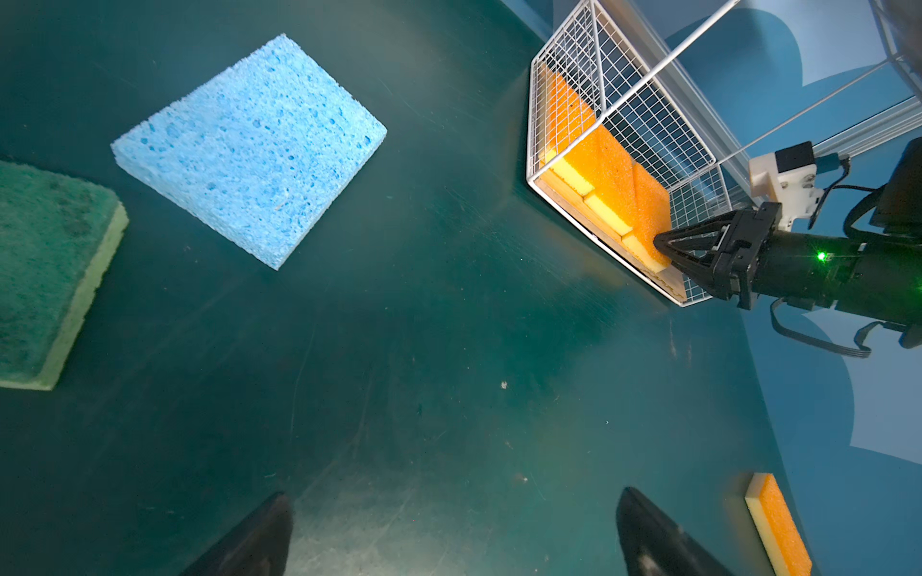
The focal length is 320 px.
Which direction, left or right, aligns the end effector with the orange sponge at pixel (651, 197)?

Right.

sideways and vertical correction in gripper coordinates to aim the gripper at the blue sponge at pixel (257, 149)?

Left 10.1 centimeters, up 8.0 centimeters.

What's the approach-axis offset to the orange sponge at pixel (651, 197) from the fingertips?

33.9 centimeters.

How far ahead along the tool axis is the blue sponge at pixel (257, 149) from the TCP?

11.8 centimeters.

